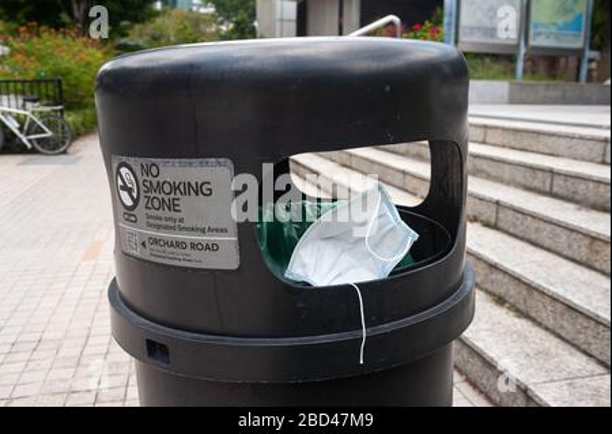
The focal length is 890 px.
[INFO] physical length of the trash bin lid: 47.7 cm
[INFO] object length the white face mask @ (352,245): 17.7 cm
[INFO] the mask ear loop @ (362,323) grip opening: 0.4 cm
